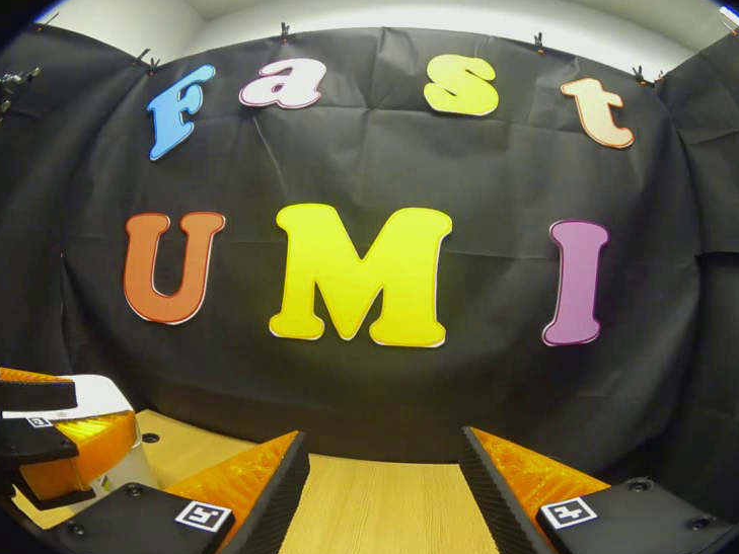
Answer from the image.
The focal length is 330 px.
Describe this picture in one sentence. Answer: A wide-angle view past a gripper's black and orange fingers shows a wooden surface and a black cloth backdrop with colourful letters spelling "Fast UMI".
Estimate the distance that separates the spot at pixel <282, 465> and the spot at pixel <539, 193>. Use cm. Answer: 72.7cm.
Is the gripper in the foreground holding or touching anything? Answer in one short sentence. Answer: No, its fingers are open with nothing between them.
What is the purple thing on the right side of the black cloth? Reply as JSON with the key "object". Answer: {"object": "a cut-out letter I"}
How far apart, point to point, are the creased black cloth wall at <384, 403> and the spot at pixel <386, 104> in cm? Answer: 80.6cm.
